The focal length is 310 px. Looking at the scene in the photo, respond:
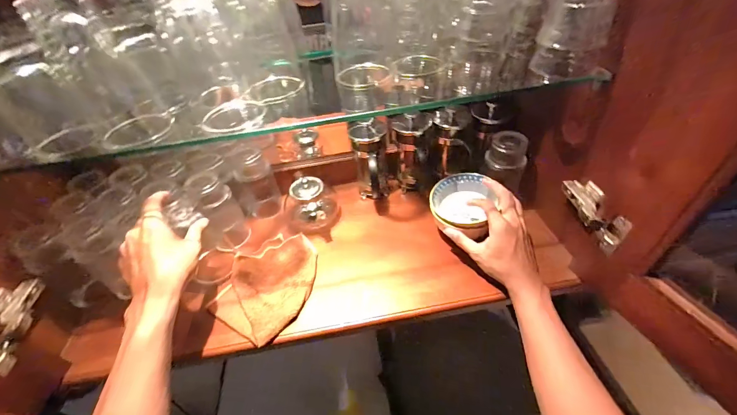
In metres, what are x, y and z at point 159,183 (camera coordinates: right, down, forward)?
(-0.341, -0.040, 0.507)

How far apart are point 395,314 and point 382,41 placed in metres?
0.461

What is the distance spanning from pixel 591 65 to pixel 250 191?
592 mm

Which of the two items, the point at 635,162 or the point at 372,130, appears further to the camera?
the point at 372,130

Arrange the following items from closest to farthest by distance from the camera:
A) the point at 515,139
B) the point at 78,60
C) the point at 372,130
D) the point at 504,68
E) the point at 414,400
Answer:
the point at 78,60 → the point at 504,68 → the point at 515,139 → the point at 372,130 → the point at 414,400

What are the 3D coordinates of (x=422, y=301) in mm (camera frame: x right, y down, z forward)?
(82, 142, 470)

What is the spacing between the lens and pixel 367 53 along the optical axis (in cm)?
56.2

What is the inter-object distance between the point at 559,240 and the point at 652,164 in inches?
8.46

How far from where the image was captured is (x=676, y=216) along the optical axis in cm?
31.9

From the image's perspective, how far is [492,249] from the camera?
0.449m

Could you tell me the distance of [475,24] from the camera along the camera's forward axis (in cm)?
42.9

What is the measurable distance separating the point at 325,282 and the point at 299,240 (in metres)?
0.107

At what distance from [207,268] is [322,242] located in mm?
204

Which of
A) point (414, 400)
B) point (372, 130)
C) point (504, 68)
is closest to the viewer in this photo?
point (504, 68)

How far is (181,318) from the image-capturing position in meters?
0.482

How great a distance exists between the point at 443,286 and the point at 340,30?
1.516 ft

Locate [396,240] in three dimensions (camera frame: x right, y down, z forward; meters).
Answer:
(0.050, 0.059, 0.563)

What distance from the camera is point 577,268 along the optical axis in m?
0.476

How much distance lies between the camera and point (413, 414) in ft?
2.971

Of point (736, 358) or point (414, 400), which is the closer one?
point (736, 358)

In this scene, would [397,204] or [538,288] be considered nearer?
[538,288]

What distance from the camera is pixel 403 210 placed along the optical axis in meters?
0.608

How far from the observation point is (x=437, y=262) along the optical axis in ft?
1.684
